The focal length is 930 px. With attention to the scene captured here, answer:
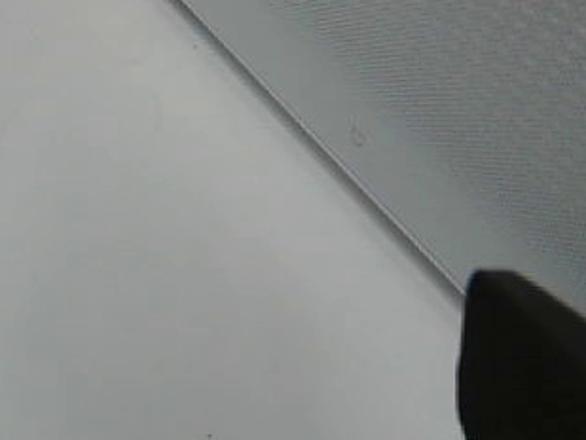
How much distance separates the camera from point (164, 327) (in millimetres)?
397

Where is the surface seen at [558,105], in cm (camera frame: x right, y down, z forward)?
(8.9, -4.0, 33.1)

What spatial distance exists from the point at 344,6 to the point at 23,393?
0.207m

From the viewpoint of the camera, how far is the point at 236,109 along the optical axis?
0.482m

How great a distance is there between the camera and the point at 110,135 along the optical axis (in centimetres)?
45.5

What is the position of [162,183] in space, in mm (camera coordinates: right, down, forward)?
(-62, -17, 443)

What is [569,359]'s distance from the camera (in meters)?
0.100

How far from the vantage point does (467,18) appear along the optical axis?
13.60 inches

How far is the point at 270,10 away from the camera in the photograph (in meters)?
0.442

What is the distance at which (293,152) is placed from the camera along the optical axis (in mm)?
470

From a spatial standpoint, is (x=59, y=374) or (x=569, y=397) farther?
(x=59, y=374)

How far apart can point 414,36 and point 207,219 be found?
0.130 metres

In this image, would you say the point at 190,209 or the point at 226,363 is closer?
the point at 226,363

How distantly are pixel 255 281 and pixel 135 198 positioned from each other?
2.73 inches

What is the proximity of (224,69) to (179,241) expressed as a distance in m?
0.117

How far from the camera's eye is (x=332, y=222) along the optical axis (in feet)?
1.470

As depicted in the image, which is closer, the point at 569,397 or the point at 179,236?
the point at 569,397

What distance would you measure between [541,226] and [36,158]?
22.8 cm

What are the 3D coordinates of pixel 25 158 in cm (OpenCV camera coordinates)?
(-12.8, -2.9, 43.7)

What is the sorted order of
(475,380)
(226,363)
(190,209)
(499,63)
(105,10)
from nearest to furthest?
(475,380)
(499,63)
(226,363)
(190,209)
(105,10)

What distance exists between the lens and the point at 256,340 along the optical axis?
1.321 feet

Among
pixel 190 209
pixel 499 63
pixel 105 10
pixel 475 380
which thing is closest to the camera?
pixel 475 380

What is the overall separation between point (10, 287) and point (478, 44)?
21.5 cm
